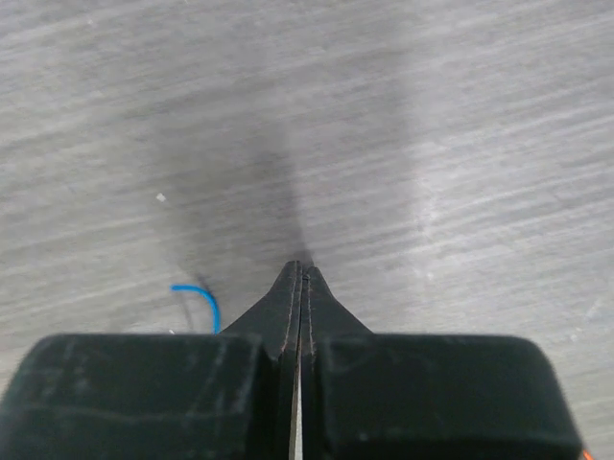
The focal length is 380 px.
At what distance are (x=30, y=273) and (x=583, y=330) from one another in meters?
0.23

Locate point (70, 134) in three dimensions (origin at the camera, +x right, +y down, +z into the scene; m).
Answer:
(-0.089, -0.035, 0.139)

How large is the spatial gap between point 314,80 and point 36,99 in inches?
4.00

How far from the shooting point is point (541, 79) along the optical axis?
5.35 inches

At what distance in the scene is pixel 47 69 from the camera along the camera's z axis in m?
0.13

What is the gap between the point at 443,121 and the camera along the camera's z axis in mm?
139

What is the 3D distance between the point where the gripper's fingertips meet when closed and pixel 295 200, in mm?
29

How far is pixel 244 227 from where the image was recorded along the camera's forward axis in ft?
0.48

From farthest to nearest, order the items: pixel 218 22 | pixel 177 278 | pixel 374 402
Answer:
pixel 177 278
pixel 218 22
pixel 374 402

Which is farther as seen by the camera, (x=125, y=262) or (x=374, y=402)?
(x=125, y=262)

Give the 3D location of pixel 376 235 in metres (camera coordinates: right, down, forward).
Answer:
(0.027, 0.002, 0.149)

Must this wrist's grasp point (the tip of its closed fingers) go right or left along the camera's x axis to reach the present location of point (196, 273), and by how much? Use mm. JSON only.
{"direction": "left", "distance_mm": 43}

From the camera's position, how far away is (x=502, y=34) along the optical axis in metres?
0.13

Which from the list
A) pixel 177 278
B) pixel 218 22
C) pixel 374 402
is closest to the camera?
pixel 374 402

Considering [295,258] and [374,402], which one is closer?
[374,402]

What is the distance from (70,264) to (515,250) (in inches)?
7.09

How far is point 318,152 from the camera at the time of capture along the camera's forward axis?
0.14m

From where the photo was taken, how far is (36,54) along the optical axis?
0.13 meters

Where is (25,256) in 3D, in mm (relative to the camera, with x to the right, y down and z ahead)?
(-114, 11, 150)

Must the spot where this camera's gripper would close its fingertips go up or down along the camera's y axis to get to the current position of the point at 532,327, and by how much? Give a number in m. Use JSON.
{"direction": "down", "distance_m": 0.024}

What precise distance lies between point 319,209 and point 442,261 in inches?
2.13

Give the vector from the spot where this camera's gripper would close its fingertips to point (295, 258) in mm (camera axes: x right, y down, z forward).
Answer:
(-3, -6, 1)

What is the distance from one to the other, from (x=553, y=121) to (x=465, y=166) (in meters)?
0.04

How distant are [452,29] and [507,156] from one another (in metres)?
0.05

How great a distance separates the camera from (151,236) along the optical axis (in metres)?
0.15

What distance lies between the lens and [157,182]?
0.14 metres

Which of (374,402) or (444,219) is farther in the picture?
(444,219)
